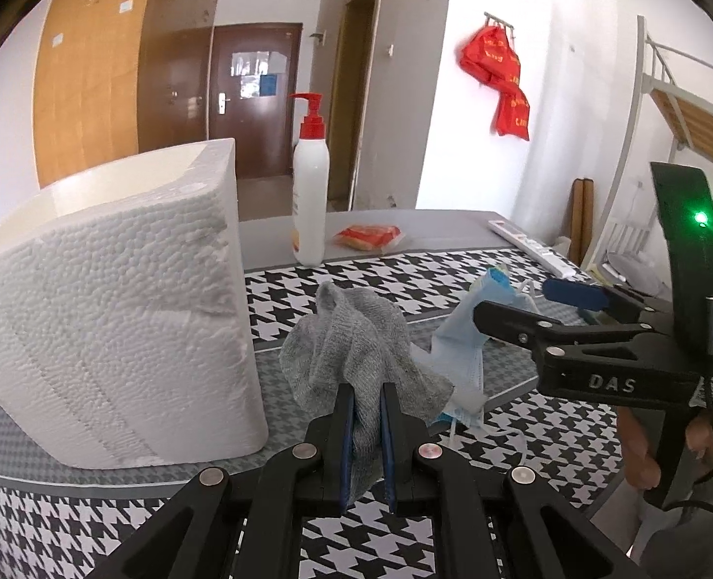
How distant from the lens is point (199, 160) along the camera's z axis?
122mm

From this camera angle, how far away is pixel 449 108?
117.9cm

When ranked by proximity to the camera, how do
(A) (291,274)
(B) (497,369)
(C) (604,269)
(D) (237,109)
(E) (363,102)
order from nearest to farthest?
(B) (497,369) → (A) (291,274) → (C) (604,269) → (E) (363,102) → (D) (237,109)

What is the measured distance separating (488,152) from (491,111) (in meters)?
0.231

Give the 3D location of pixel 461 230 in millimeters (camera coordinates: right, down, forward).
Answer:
(185, -106, 507)

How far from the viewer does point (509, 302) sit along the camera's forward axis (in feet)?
0.659

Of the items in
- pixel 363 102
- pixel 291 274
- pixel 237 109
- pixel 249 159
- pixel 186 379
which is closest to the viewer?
pixel 186 379

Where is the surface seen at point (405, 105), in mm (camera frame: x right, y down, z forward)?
(246, -967, 1360)

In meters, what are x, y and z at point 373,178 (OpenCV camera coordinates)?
(0.103, -0.712, 1.846)

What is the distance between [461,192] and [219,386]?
1.586 m

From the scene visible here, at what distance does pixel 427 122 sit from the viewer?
122.8 centimetres

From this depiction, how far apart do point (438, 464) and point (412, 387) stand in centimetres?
5.3

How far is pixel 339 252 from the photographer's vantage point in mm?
392

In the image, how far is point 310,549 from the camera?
4.67 inches

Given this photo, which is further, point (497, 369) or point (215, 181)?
point (497, 369)

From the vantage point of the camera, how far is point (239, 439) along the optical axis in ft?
0.486

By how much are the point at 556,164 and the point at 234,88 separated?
130.26 inches

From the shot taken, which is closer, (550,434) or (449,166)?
(550,434)

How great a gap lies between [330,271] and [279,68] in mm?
3658

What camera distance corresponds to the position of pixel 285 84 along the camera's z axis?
9.604 ft

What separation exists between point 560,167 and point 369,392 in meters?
2.194

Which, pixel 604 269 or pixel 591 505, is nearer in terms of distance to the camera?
pixel 591 505

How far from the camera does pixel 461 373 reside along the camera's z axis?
23.7cm
